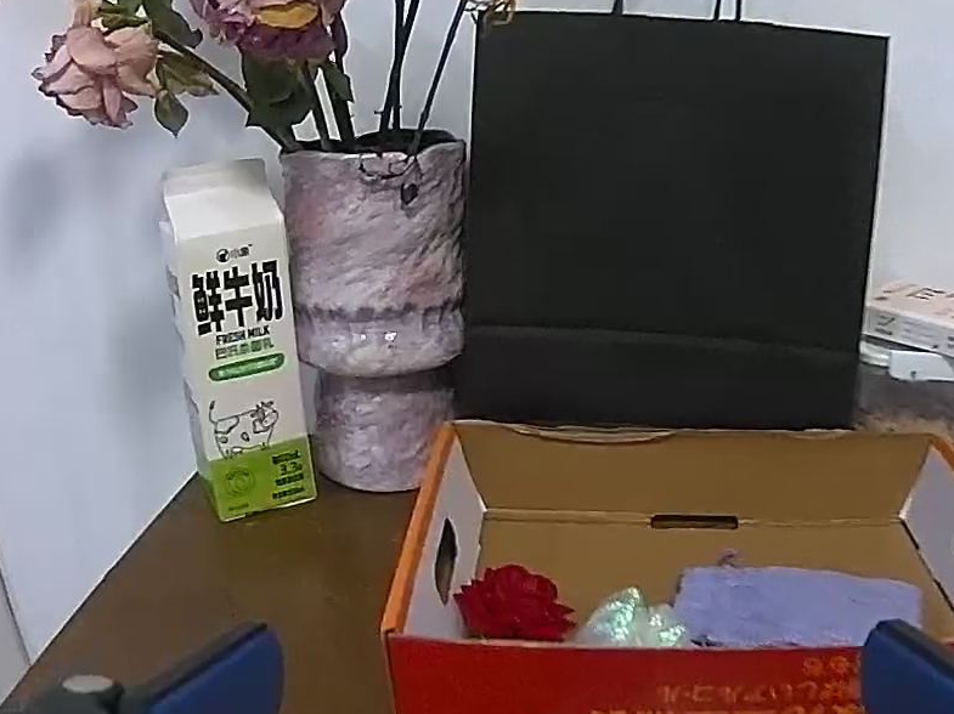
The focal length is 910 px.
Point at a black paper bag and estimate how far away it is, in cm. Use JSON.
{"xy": [670, 208], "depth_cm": 54.4}
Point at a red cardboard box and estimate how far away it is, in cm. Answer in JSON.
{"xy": [594, 509], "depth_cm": 60.0}
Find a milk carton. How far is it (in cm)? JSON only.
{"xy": [224, 234], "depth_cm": 52.4}
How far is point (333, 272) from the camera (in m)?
0.558
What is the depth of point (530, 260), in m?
0.563
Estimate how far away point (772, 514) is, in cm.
60.1
